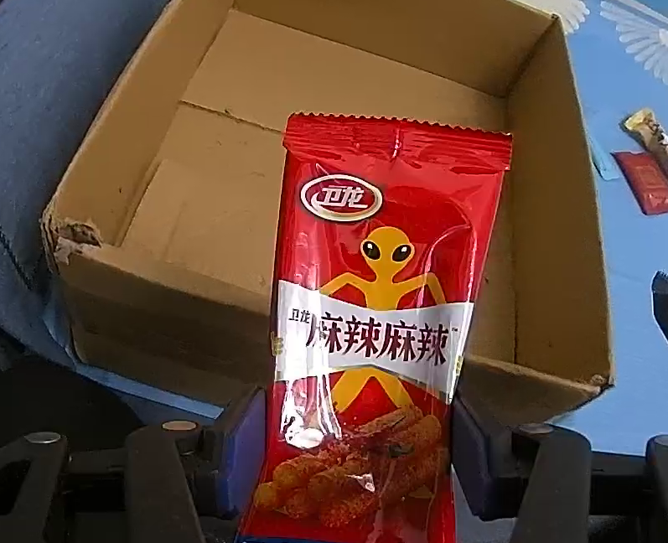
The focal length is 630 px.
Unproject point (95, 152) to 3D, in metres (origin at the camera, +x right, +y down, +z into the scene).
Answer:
(-0.120, -0.059, 0.294)

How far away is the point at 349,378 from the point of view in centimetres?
14.6

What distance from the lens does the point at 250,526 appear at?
141 millimetres

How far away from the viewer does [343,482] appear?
0.463ft

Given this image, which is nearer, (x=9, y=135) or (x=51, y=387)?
(x=9, y=135)

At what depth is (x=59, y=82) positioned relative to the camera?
0.314 m

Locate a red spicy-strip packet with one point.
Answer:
(375, 325)

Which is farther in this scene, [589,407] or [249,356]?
[589,407]

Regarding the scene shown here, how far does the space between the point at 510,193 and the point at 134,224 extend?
283mm

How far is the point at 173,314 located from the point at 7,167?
0.370 feet

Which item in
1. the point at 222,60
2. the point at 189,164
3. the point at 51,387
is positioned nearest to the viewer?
the point at 51,387

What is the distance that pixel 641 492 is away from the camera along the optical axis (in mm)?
85

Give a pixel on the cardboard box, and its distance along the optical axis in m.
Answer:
[577,191], 0.371 m

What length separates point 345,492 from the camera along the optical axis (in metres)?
0.141

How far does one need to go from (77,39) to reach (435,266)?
0.928 feet

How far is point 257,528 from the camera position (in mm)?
141

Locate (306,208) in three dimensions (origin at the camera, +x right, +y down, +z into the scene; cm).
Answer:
(-0.7, -1.6, 15.7)

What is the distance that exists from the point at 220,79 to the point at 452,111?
19.7 cm

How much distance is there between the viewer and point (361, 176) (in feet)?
0.516
